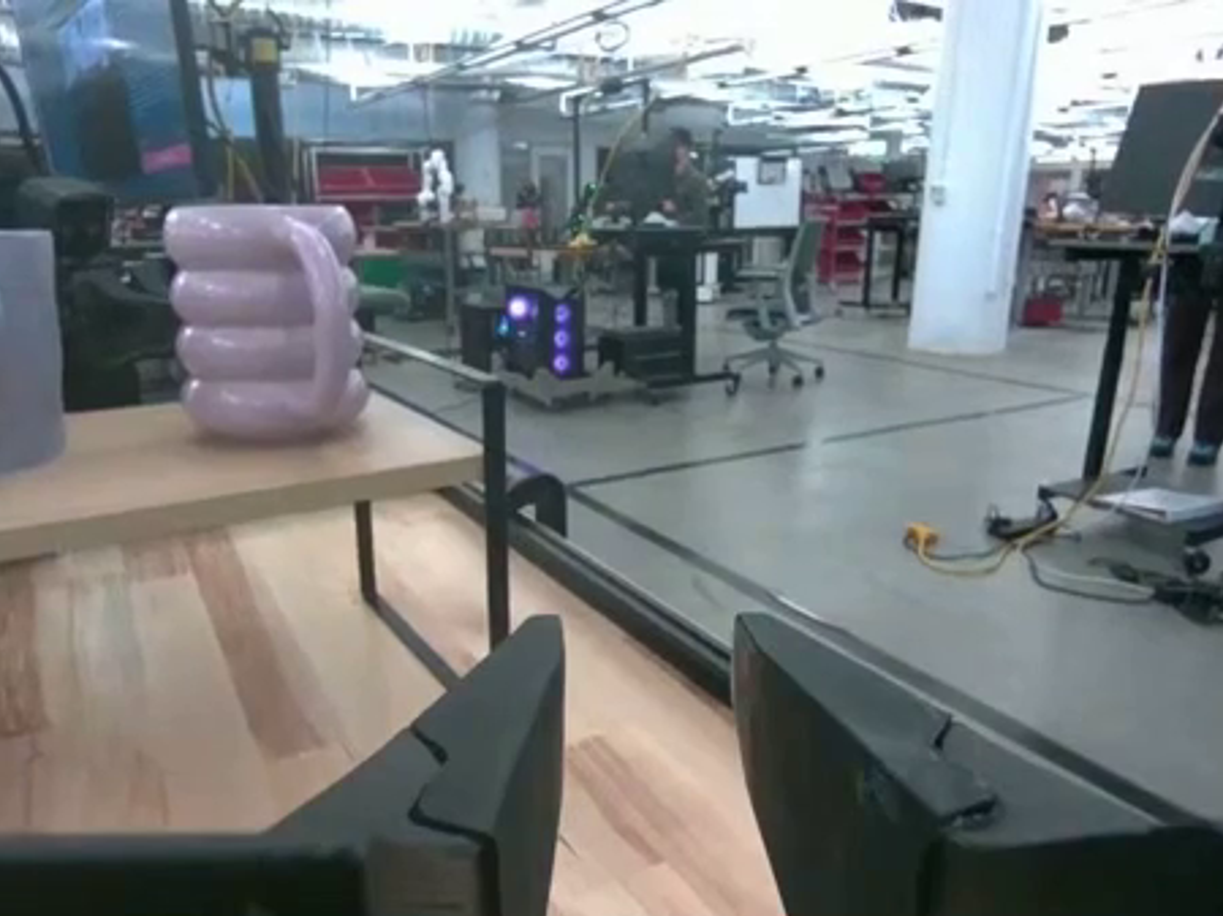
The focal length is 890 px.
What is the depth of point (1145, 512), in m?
2.83
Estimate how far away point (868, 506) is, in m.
3.33
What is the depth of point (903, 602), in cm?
259.1
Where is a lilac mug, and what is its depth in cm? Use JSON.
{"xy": [267, 294], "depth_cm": 38.8}
